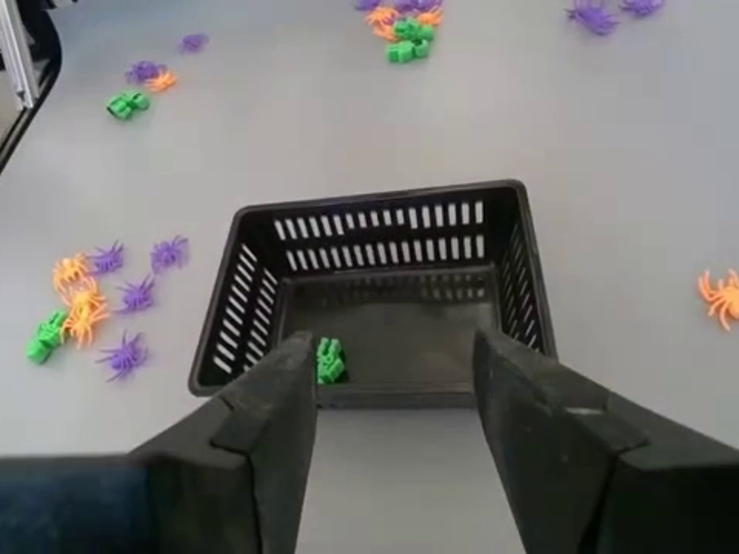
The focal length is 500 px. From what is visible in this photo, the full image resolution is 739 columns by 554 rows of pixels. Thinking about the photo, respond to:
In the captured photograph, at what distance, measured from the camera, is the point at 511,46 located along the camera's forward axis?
40.6 centimetres

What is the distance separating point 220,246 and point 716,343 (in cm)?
28.6

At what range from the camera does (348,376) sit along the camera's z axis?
0.26 metres

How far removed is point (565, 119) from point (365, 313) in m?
0.20

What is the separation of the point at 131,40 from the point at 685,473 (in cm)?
65.6

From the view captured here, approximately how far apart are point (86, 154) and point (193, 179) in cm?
13.1

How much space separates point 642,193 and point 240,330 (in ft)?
0.79

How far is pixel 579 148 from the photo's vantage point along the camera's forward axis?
328 millimetres

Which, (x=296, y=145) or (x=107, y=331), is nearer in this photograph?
(x=107, y=331)

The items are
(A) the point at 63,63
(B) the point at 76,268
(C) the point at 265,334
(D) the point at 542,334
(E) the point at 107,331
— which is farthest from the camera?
(A) the point at 63,63

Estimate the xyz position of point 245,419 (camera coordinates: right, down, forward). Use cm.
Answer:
(-1.7, 1.9, 6.6)

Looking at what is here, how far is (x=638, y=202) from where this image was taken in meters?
0.29

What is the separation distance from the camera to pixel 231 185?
1.228 feet

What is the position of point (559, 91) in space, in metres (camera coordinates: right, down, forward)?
(0.136, -0.134, 0.364)

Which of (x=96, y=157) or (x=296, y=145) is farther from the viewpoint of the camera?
(x=96, y=157)

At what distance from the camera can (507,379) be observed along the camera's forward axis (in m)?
0.09

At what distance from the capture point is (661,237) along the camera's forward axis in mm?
278

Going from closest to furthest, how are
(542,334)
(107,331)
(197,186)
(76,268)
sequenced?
(542,334) → (107,331) → (76,268) → (197,186)

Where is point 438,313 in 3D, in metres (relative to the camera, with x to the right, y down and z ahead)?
(0.037, 0.020, 0.275)

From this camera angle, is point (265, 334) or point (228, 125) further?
point (228, 125)

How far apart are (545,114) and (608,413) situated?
0.33 meters

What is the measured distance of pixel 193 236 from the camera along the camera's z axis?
34.9 cm

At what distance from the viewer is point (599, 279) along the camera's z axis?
0.27 meters
